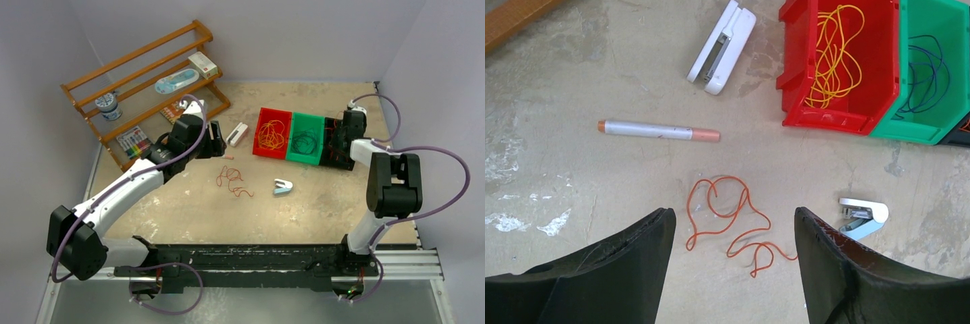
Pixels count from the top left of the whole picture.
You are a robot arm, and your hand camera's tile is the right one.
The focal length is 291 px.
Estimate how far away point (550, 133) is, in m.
0.275
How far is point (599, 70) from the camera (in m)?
0.293
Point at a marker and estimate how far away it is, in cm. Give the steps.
Location: (658, 130)
Opposite edges: (597, 126), (720, 137)
Size in the image = √((720 − 597)² + (137 − 126)²) = 123 px
Actual size ≈ 12.4 cm
Distance from the camera = focal length × actual size / size in the image = 291 × 12.4 / 123 = 29.3 cm
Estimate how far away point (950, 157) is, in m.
0.465
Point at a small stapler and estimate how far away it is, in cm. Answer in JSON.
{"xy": [863, 214], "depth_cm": 37.5}
